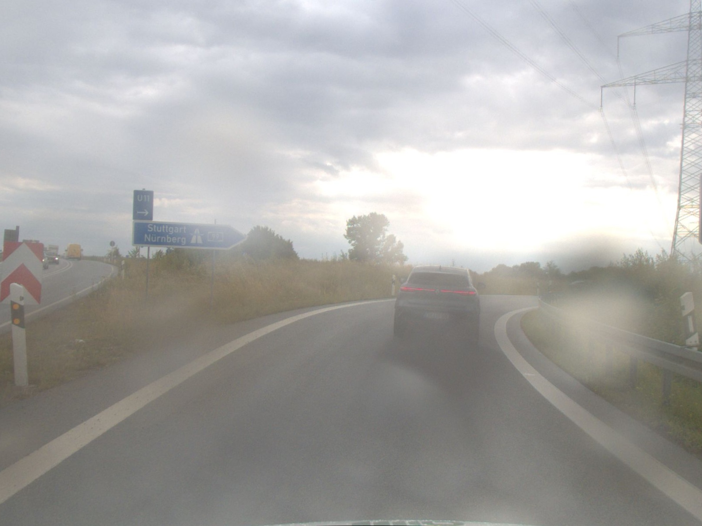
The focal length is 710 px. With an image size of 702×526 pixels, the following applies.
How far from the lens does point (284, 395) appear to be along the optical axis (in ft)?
26.1

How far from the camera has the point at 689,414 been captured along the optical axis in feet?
24.8

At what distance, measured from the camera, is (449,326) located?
1346 cm

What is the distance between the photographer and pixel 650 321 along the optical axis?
8048 millimetres

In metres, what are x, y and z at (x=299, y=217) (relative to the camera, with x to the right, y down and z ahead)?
(-1.69, -1.43, 23.13)

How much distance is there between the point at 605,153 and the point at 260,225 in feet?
50.5

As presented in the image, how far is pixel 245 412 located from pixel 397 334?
693 centimetres

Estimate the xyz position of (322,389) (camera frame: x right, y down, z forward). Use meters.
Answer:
(-0.33, 1.41, 8.32)

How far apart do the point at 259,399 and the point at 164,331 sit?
23.1ft

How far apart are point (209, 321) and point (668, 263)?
10.5m

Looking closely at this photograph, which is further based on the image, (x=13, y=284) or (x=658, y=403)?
(x=13, y=284)

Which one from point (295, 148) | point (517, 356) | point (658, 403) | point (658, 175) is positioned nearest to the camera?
point (658, 403)

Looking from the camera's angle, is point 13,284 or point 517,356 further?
point 517,356

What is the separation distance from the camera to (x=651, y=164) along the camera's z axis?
901cm

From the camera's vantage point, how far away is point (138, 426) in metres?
6.21

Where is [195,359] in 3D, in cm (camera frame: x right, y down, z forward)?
(-218, 129, 999)

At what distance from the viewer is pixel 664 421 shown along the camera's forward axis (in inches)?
291

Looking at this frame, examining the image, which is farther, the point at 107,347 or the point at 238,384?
the point at 107,347

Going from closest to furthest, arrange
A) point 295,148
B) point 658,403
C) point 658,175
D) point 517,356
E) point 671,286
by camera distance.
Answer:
point 671,286 < point 658,403 < point 658,175 < point 517,356 < point 295,148

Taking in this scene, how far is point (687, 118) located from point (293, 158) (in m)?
15.3

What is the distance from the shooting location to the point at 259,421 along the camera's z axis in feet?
21.8

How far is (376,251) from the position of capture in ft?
44.7

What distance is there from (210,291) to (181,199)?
4779 mm
